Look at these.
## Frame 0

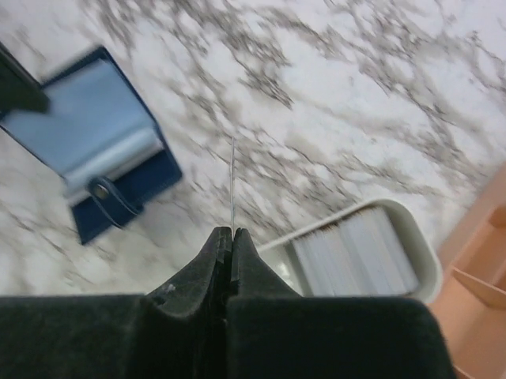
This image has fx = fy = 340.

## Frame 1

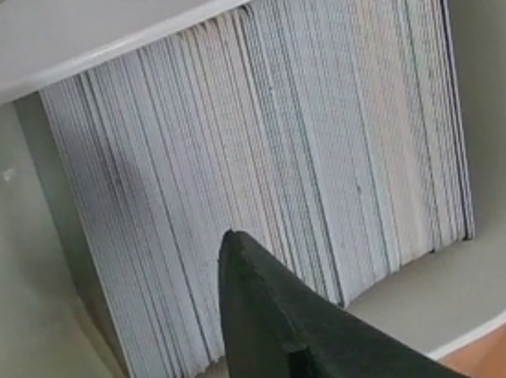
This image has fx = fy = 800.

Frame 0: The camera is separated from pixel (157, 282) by 36.2 centimeters.
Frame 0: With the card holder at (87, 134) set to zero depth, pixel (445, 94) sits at 14.1 centimeters.
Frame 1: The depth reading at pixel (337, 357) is 8.8 centimeters.
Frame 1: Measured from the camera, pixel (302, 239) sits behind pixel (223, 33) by 2.9 centimeters.
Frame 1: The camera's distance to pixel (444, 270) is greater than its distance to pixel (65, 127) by 5.9 centimeters.
